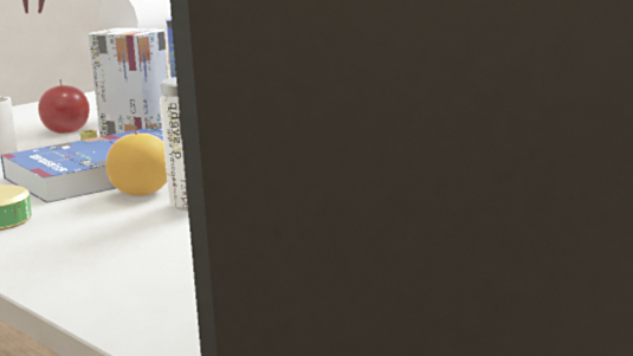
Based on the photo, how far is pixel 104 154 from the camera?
1.391 meters

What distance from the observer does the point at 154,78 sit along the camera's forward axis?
1.581 meters

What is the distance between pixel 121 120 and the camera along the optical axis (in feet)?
5.254

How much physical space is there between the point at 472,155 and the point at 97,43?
89.7 centimetres

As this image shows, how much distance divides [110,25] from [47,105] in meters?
0.169

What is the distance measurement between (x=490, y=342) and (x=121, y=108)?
2.835ft

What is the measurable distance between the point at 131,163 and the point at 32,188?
0.534ft

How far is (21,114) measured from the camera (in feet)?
6.173

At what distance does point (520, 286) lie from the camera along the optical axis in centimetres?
90.9

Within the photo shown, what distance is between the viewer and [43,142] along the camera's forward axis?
164.0 centimetres

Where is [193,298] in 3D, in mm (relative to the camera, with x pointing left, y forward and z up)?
(112, 957, -110)

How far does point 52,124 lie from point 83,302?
2.489 ft

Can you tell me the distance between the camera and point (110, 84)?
1.596 m

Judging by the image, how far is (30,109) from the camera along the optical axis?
1922 mm

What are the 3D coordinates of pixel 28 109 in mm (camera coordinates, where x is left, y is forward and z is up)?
(529, 1923, 127)

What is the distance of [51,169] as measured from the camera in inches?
52.10

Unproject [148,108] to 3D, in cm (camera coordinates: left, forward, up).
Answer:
(25.2, 157.7, 10.5)

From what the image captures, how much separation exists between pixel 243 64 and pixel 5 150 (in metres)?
0.970
